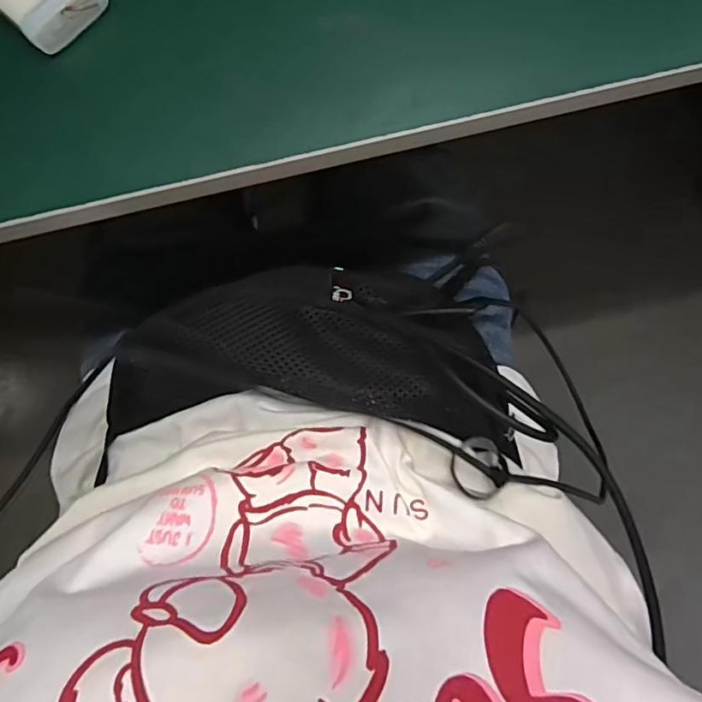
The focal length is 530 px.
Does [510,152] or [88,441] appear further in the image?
[510,152]

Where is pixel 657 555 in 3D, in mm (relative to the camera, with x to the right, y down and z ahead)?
(570, 363, 1068)

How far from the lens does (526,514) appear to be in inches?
12.69

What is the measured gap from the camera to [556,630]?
20.0cm

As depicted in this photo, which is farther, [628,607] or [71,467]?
[71,467]

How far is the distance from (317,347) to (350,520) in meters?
0.101

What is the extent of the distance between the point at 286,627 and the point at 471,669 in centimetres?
5.9

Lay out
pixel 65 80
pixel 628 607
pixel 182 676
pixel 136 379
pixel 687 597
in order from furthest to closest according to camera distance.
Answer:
pixel 687 597, pixel 136 379, pixel 628 607, pixel 65 80, pixel 182 676

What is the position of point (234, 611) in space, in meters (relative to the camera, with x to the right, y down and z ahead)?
(-0.040, 0.085, 0.197)

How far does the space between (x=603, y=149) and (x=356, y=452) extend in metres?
0.687

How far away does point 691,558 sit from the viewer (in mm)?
1044

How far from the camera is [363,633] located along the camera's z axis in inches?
7.36

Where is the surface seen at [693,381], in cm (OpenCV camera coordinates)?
(70.8, 5.0, 112.5)

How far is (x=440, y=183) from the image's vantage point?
0.505 metres

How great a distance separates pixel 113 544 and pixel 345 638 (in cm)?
12.9

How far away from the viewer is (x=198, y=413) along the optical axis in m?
0.340

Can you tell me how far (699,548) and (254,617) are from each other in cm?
110.1

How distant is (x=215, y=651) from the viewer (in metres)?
0.185

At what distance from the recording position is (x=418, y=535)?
276mm

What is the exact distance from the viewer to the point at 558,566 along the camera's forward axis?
242mm

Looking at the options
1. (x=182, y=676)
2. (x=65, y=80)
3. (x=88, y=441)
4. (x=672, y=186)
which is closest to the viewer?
(x=182, y=676)

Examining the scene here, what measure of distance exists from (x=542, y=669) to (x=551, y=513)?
0.486 feet
